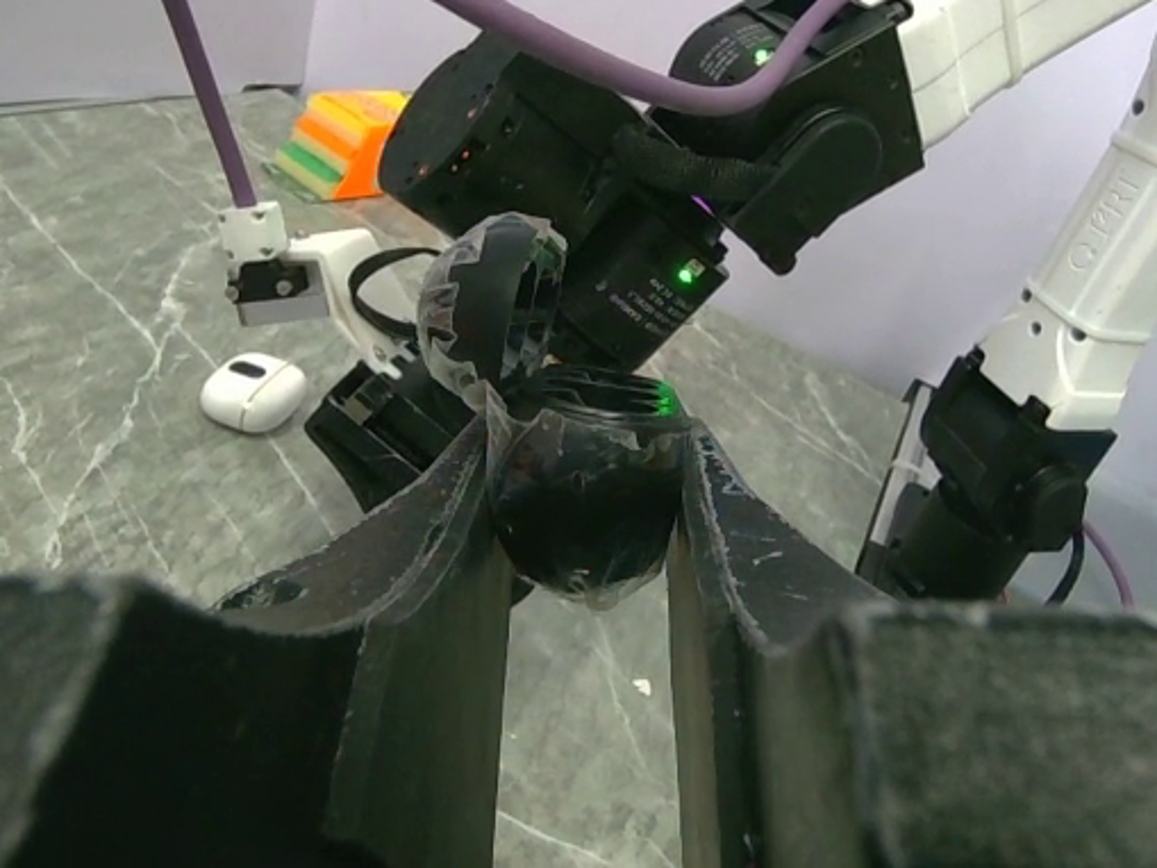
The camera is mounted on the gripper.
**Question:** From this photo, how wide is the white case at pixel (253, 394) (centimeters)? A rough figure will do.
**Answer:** 5 centimeters

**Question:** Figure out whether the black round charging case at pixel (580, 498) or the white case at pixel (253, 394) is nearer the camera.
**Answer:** the black round charging case

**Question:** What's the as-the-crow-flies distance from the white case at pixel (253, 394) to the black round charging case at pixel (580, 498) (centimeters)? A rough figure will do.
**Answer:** 41 centimeters

